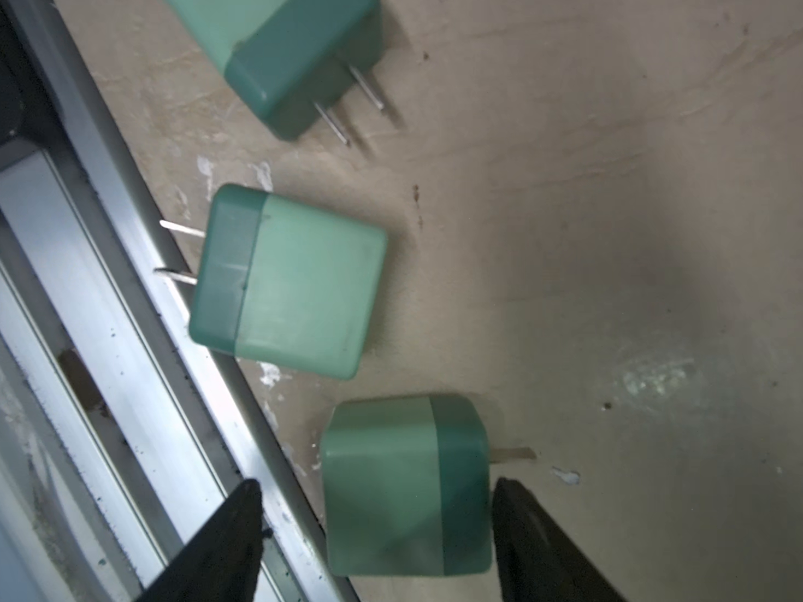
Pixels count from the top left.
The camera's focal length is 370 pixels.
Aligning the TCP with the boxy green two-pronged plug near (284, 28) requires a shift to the left.
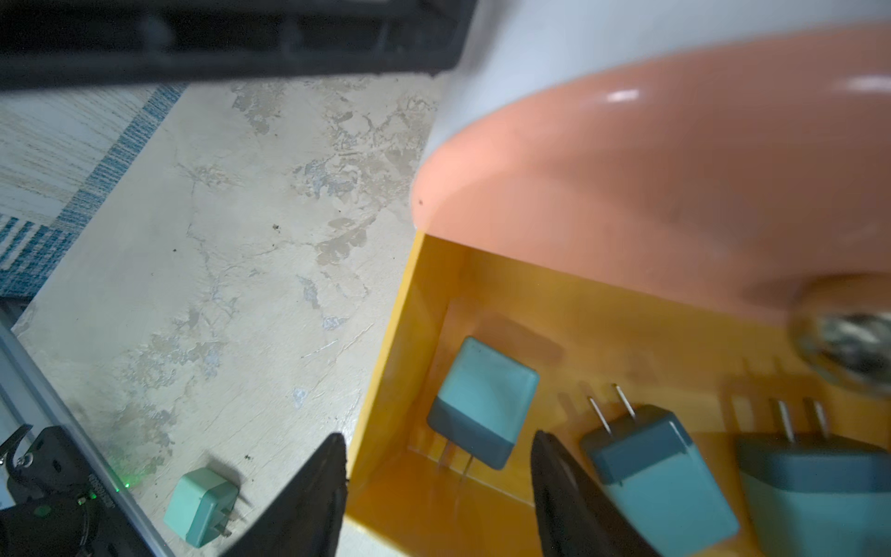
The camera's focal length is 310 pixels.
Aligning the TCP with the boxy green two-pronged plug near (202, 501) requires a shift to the left.
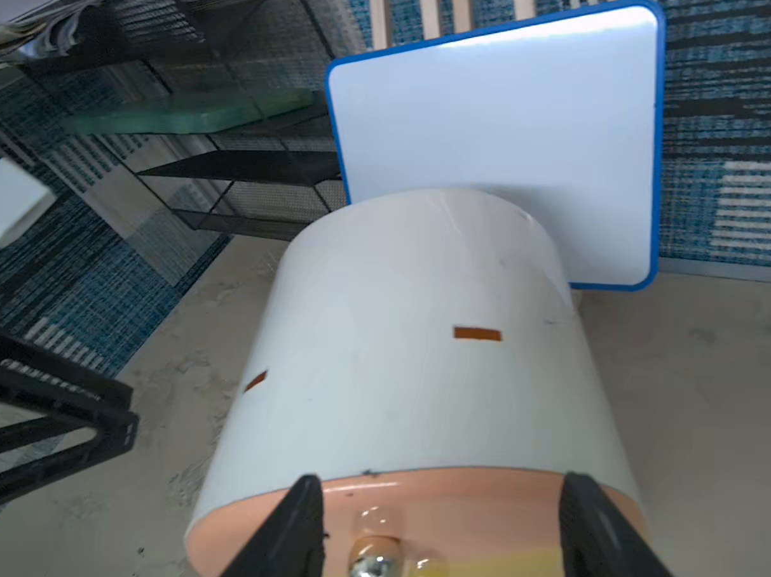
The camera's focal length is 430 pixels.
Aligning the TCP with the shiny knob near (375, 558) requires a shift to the left.
